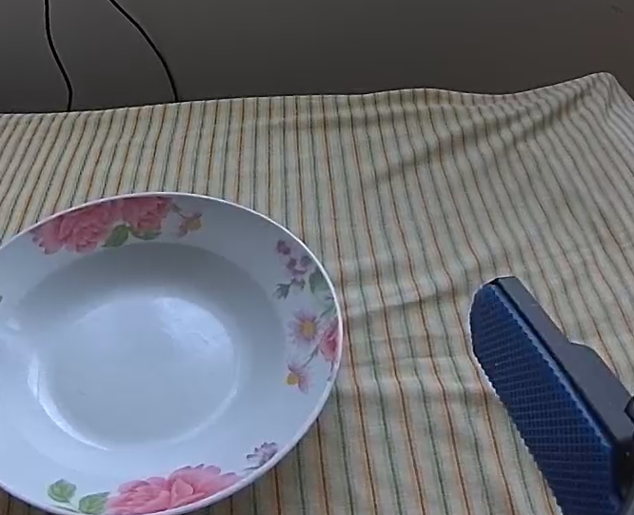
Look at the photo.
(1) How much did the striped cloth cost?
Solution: The photo can't show that.
(2) depth from camera for the empty flowered plate at 156,347
Tell me briefly.
Solution: Somewhere near 272 mm.
(3) Is the point at 73,282 nearer to the camera than the point at 389,249, or the other way round? Tell me briefly.
Solution: The point at 73,282, I think.
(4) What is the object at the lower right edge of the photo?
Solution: It looks like a gripper finger with a blue textured pad and a dark backing.
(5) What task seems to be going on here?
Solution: Possibly reaching for or placing something near the dish, but it's unclear.
